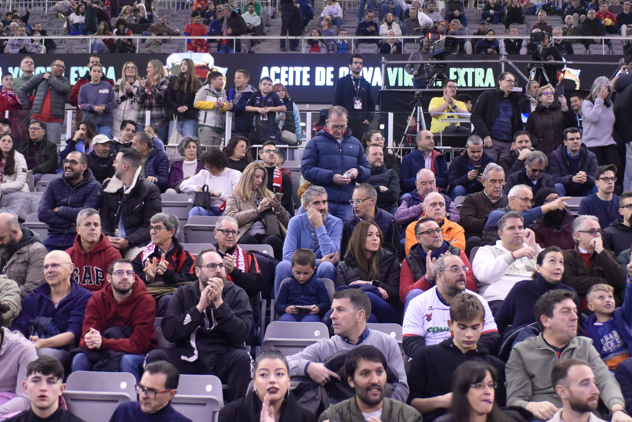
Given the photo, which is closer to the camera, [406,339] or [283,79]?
[406,339]

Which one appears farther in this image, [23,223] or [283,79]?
[283,79]

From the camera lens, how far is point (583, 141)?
9.48 m

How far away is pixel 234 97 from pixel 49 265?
5080 mm

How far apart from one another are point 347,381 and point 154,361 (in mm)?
1140

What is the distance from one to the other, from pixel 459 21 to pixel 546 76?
514 cm

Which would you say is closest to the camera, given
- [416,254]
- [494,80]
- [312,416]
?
[312,416]

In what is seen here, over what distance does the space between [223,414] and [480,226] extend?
3737mm

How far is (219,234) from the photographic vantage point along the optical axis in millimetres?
6101

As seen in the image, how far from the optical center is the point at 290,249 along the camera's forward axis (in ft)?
22.5

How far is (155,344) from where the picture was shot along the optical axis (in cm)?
555

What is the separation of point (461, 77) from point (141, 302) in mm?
7435

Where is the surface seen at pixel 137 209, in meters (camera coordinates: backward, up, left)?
(-7.31, 0.01, 1.50)

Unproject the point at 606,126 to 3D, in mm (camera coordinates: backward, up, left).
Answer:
(-9365, 915, -3150)

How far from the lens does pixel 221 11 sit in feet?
52.5

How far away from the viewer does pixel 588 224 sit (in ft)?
19.6

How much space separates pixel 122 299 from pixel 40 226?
2.83 m

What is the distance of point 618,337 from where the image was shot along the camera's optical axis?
207 inches

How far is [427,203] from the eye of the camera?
22.0ft

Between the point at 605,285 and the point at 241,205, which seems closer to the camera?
the point at 605,285

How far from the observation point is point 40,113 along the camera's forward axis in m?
11.0

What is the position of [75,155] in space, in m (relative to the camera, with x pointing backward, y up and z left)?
(-7.41, 0.46, 2.03)

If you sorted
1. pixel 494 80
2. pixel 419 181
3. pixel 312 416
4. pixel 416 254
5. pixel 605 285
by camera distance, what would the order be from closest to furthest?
pixel 312 416 → pixel 605 285 → pixel 416 254 → pixel 419 181 → pixel 494 80
